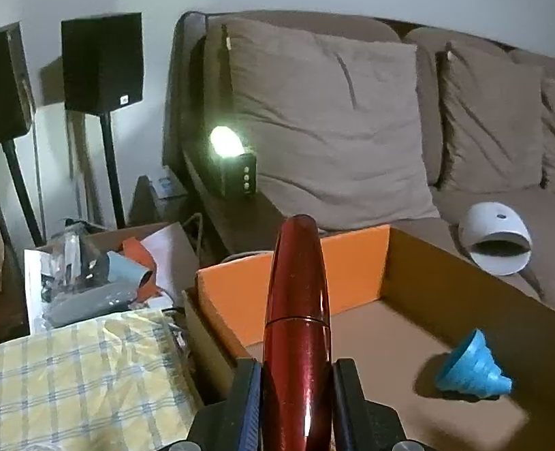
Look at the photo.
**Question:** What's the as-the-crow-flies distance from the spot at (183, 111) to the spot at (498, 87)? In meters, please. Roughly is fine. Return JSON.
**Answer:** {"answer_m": 1.00}

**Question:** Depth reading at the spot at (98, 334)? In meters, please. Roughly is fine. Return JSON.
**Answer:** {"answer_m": 0.39}

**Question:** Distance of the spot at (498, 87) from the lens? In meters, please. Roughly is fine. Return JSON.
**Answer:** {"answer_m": 1.21}

